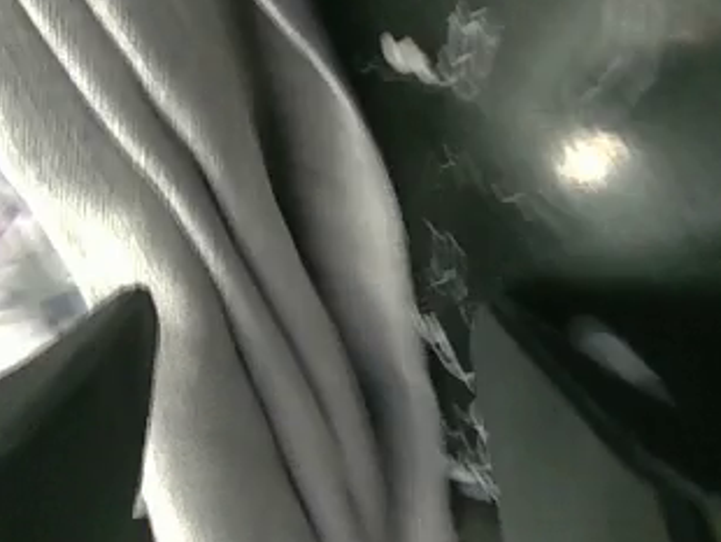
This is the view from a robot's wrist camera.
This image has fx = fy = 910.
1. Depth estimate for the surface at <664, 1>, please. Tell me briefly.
The surface at <664, 1> is at a depth of 9 centimeters.
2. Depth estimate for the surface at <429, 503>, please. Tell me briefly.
The surface at <429, 503> is at a depth of 20 centimeters.
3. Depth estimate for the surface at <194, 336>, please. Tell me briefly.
The surface at <194, 336> is at a depth of 17 centimeters.
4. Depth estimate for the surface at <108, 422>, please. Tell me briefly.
The surface at <108, 422> is at a depth of 12 centimeters.
